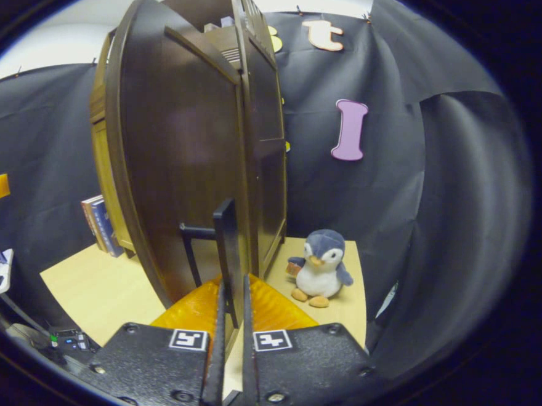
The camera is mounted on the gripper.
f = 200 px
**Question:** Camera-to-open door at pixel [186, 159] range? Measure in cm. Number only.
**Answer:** 16

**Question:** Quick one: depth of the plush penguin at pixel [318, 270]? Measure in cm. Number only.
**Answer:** 42

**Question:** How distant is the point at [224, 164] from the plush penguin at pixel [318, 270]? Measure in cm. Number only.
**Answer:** 34

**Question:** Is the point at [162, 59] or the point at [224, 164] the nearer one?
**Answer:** point at [162, 59]

